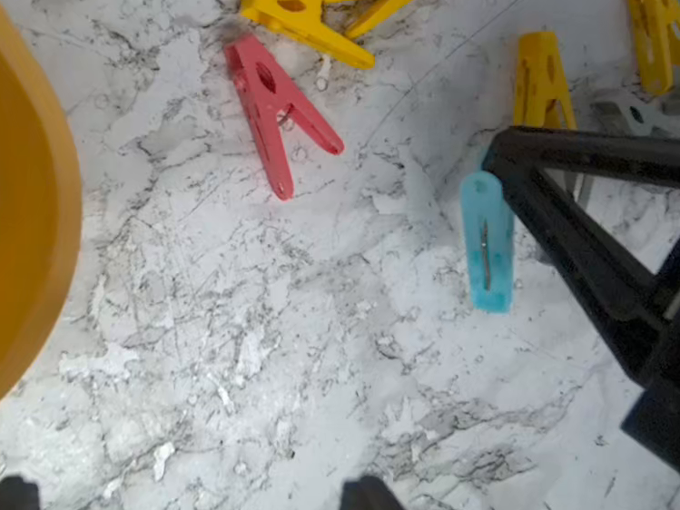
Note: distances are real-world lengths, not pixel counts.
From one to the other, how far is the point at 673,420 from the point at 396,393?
0.106m

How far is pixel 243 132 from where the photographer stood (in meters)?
0.210

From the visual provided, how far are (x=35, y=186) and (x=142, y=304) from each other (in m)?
0.076

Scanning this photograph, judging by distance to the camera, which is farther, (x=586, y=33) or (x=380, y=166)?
(x=586, y=33)

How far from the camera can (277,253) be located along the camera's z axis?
0.737 ft

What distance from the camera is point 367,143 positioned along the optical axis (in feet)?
0.789

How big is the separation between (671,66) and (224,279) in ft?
0.772

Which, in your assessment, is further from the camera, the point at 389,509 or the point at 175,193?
the point at 175,193

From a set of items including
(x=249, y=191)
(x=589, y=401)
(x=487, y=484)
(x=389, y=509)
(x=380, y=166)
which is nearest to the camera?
(x=389, y=509)

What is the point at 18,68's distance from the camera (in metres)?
0.108

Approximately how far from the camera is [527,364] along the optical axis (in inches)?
12.00

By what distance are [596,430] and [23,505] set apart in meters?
0.299

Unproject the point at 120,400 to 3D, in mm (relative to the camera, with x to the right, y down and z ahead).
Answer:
(-73, 45, 198)

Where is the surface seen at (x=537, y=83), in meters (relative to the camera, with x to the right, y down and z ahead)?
(0.076, -0.067, 0.270)

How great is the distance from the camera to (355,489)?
0.099 metres

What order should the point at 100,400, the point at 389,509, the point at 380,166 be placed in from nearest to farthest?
the point at 389,509
the point at 100,400
the point at 380,166

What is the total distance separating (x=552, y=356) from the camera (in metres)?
0.313

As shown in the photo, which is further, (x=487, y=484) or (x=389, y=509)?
(x=487, y=484)

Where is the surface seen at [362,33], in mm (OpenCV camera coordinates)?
(8, -79, 232)

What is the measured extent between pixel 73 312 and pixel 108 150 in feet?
0.164

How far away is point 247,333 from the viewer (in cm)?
22.2

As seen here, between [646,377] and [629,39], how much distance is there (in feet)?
0.622

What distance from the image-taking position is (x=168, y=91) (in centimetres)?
19.1
